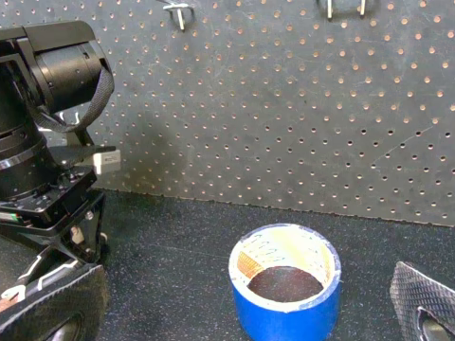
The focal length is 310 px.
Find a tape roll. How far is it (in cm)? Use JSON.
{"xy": [282, 246], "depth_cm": 29.3}
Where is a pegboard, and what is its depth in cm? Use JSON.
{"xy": [374, 115], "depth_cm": 31.4}
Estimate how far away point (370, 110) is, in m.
0.313
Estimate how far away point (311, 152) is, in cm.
35.2
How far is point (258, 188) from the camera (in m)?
0.393
